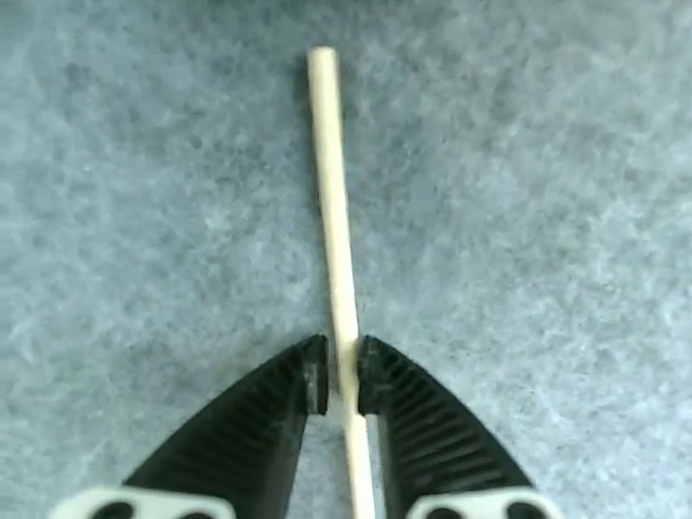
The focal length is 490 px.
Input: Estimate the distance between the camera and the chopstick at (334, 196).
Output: The chopstick at (334, 196) is at a depth of 11.0 cm.
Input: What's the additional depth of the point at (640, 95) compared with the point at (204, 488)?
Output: The extra depth of the point at (640, 95) over the point at (204, 488) is 3.0 cm.
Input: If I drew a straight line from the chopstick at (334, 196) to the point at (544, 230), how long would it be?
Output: The point at (544, 230) lies at a distance from the chopstick at (334, 196) of about 5.0 cm.
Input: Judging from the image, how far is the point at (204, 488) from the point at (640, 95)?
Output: Taking depth into account, the point at (204, 488) and the point at (640, 95) are 11.7 cm apart.
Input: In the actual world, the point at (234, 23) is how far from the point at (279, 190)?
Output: As the crow flies, the point at (234, 23) to the point at (279, 190) is 3.6 cm.
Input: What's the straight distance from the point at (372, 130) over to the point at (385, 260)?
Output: The distance from the point at (372, 130) to the point at (385, 260) is 3.0 cm.
